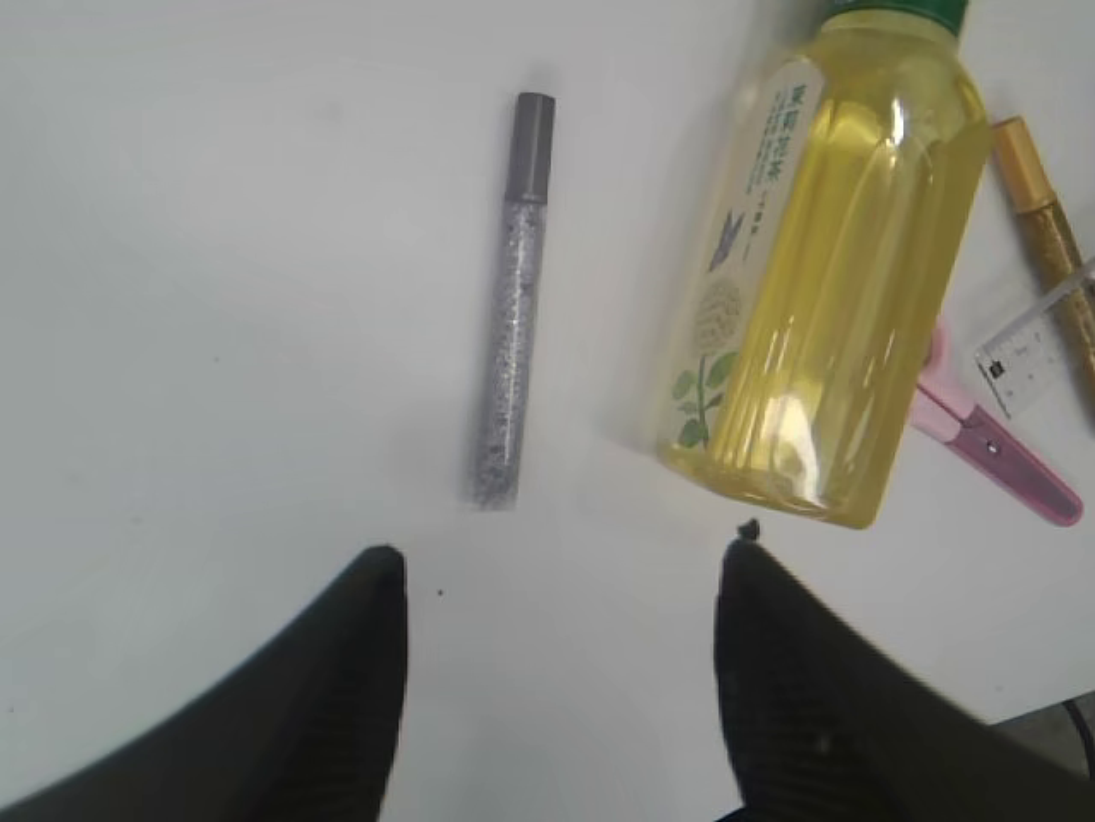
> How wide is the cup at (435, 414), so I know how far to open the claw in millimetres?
no cup visible
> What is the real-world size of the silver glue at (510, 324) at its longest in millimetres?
roughly 127 millimeters
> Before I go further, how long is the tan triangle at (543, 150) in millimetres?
not in frame
